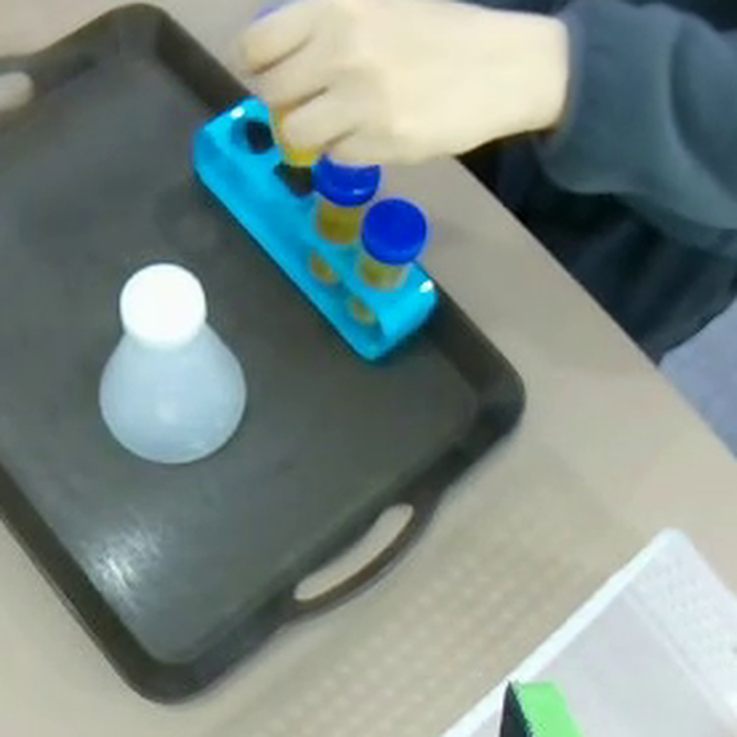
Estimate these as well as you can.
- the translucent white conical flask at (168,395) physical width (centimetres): 7.1
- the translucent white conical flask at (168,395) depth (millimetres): 498
